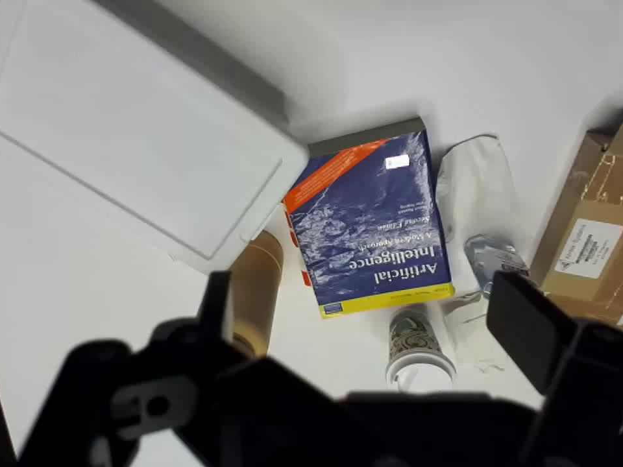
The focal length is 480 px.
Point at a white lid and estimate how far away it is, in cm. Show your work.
Pixel: (420, 371)
Endpoints: (387, 372), (455, 372)
Size in the image = 455 − 387 = 68 px
Real size ≈ 8.8 cm
Depth = focal length × real size / size in the image = 480 × 8.8 / 68 = 62.1 cm
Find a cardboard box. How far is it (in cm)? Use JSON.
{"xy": [610, 242], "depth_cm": 57.8}
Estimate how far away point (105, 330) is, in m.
0.813
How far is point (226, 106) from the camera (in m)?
0.479
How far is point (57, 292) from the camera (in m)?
0.785
